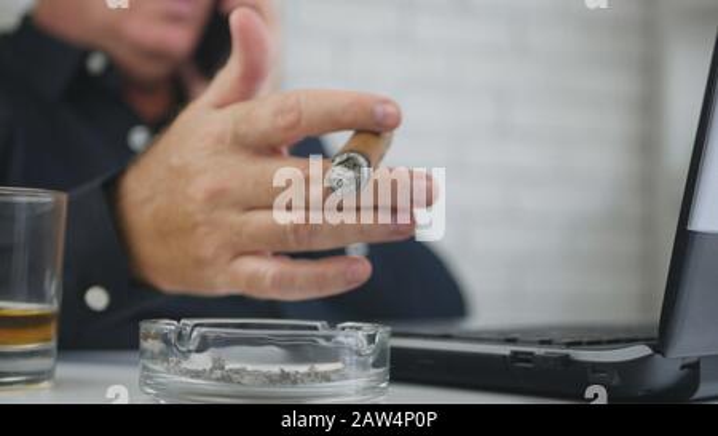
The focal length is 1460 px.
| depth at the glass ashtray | 59.8 centimetres |
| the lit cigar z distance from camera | 66.6 centimetres |
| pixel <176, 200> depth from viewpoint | 78.5 centimetres |
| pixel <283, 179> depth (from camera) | 72.5 centimetres |
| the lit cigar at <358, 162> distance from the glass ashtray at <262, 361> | 11.5 centimetres |
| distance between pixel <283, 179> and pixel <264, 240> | 3.9 centimetres |
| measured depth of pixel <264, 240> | 74.6 centimetres |
